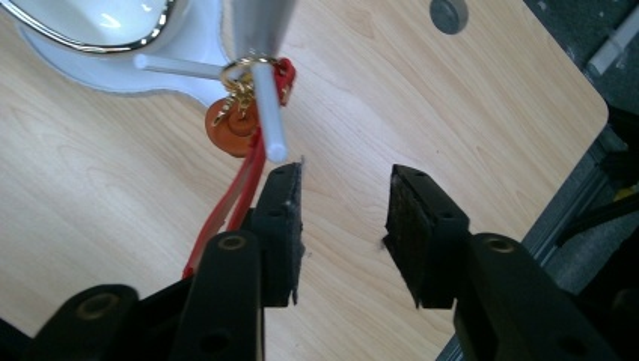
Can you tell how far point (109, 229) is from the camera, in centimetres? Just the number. 29.4
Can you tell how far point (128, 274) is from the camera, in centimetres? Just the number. 29.8
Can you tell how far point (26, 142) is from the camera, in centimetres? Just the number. 28.0
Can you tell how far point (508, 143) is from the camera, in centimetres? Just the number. 38.7
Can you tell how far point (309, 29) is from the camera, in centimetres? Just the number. 32.9
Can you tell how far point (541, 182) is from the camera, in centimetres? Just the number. 40.0
